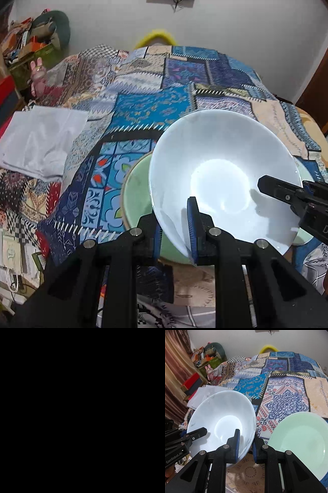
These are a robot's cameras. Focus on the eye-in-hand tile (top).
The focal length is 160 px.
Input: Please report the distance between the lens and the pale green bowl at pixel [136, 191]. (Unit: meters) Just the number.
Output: 0.158
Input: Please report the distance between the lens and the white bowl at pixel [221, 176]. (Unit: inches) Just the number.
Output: 5.8
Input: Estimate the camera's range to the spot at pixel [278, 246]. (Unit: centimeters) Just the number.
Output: 9.5
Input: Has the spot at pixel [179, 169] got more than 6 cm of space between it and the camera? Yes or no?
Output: Yes.
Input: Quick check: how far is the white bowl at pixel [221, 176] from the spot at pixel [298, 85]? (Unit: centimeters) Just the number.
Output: 252.4
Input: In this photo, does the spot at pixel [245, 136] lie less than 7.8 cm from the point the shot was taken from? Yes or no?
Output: No.
